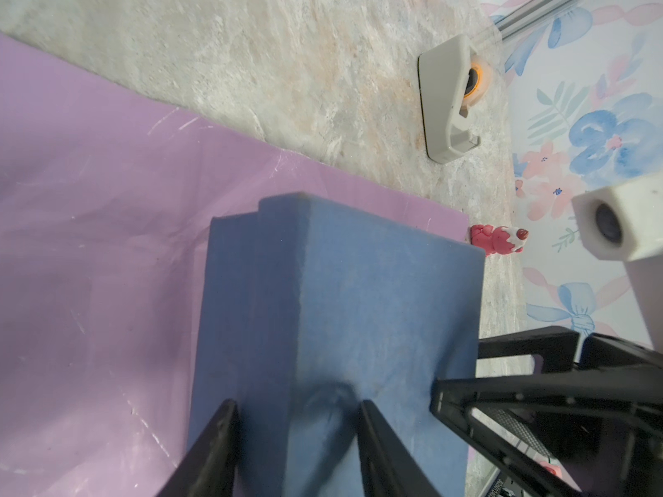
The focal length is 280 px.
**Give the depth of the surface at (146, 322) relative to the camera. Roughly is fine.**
13 centimeters

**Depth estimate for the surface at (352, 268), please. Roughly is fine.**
9 centimeters

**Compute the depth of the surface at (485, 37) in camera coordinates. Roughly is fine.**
54 centimeters

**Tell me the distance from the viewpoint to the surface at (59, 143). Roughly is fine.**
11 centimeters

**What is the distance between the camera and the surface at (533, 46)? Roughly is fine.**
63 centimeters

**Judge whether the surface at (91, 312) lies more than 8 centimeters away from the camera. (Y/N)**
Y

